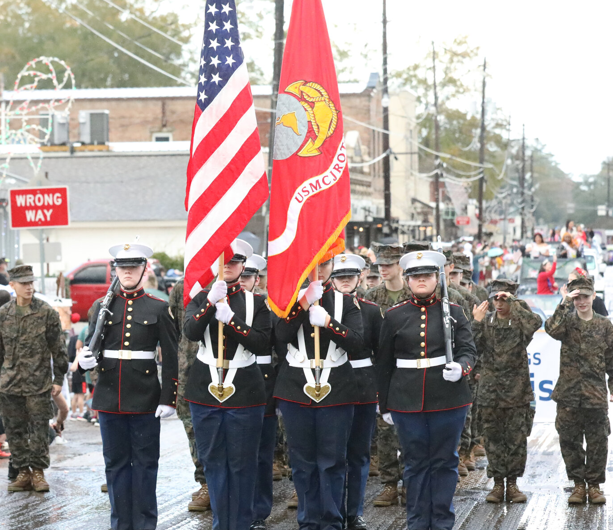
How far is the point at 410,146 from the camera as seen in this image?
59878 mm

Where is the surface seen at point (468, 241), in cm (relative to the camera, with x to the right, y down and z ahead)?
(727, -104, 4737)

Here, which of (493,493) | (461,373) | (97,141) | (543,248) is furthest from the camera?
(97,141)

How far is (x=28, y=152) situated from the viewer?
38.0m

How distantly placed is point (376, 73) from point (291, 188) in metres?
45.4

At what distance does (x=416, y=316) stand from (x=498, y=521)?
184cm

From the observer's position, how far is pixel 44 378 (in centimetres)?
964

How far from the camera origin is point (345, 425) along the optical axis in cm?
740

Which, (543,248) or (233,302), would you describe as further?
(543,248)

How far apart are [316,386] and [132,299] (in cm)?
149

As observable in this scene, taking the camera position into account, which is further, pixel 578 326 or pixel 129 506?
pixel 578 326

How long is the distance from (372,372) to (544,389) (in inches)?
201

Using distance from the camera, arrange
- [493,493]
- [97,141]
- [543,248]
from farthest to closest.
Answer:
[97,141] → [543,248] → [493,493]

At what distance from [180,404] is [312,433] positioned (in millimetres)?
2035

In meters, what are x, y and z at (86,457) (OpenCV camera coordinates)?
(-2.39, 2.10, 11.44)

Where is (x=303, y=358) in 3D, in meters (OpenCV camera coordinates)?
(-0.02, 0.66, 7.39)

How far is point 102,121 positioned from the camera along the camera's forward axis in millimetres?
39406

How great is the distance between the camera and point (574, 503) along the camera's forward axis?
873 centimetres

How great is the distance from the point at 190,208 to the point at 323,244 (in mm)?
1023

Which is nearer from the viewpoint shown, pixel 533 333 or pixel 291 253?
pixel 291 253

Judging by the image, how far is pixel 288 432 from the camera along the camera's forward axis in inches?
292

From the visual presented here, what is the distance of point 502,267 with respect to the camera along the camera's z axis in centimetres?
4155

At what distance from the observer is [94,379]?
27.6ft
